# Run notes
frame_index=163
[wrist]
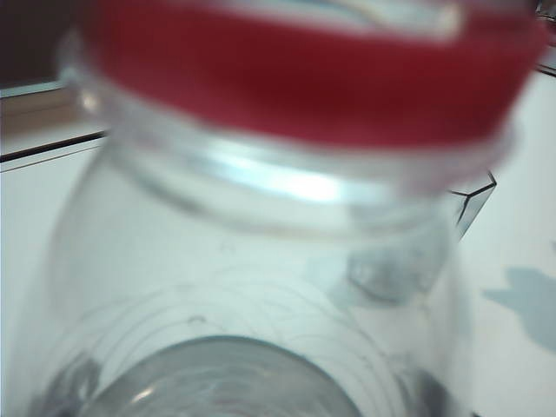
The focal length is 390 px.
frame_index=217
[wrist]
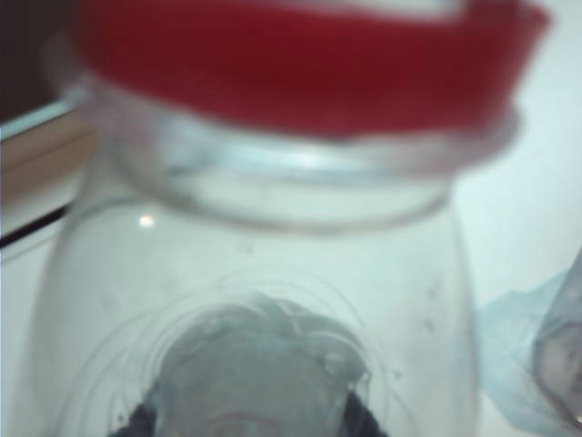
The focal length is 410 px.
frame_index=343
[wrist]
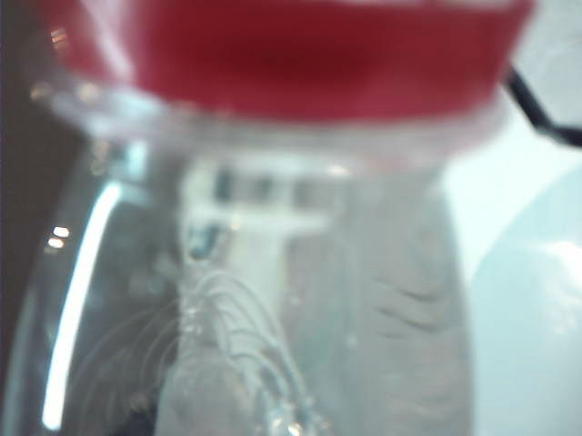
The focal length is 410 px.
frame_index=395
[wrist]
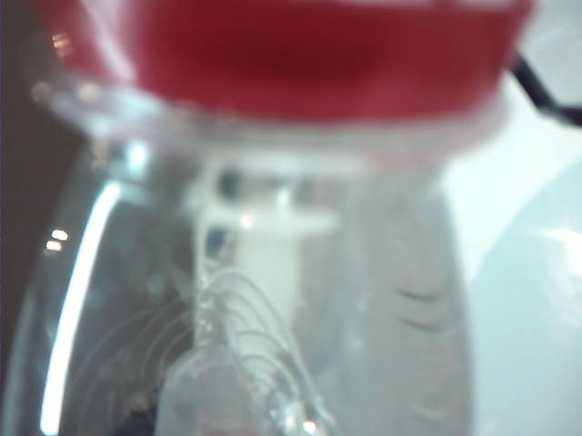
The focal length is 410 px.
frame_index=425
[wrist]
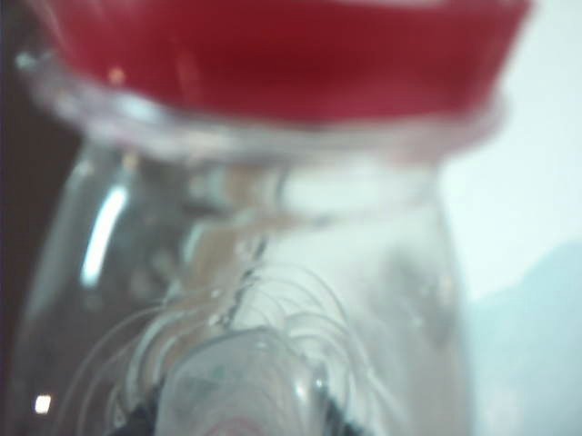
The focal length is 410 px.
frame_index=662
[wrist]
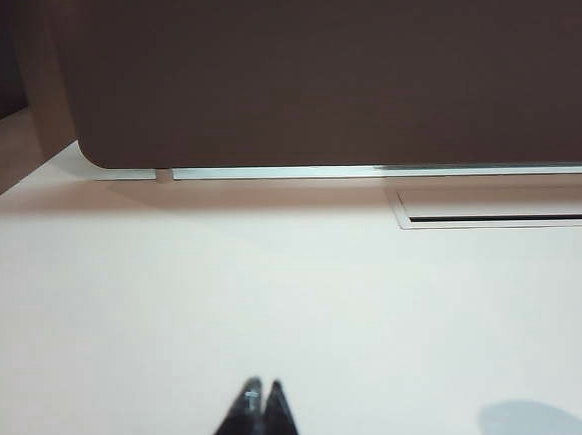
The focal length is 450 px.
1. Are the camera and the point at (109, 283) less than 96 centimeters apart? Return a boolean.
true
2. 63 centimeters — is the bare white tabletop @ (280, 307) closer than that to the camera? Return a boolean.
true
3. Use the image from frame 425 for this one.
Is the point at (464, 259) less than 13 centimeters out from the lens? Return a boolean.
false
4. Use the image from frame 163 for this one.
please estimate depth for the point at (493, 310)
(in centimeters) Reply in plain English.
Approximately 30.3 centimeters.
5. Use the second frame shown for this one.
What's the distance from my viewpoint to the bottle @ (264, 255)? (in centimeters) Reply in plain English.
Looks like 29.0 centimeters.
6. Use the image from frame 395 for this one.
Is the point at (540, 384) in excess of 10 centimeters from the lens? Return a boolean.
true
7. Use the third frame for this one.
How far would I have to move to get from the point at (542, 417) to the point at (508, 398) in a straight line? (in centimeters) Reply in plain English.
About 1.7 centimeters.
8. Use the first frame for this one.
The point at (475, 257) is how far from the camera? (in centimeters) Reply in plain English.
It's about 35.2 centimeters away.
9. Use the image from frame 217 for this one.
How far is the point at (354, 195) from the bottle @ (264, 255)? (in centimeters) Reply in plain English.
It's about 8.7 centimeters.
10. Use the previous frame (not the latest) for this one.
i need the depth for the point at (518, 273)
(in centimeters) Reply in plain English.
I'd say 18.5 centimeters.
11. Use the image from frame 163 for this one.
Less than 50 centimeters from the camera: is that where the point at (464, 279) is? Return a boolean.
true
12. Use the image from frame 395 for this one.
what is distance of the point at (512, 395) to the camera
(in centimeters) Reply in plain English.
It's 19.1 centimeters away.
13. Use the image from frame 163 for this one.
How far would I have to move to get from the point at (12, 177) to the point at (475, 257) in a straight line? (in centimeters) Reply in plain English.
Somewhere around 41.8 centimeters.
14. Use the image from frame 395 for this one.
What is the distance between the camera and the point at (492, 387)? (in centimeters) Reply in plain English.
Around 20.0 centimeters.
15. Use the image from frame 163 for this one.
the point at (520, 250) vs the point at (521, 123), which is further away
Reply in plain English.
My answer is the point at (521, 123).
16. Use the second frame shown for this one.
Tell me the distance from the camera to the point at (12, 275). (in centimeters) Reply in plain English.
Roughly 30.1 centimeters.
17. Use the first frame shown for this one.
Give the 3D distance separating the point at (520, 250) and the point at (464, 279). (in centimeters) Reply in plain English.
Just about 8.6 centimeters.
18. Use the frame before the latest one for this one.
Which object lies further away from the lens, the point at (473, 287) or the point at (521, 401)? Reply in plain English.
I think the point at (473, 287).
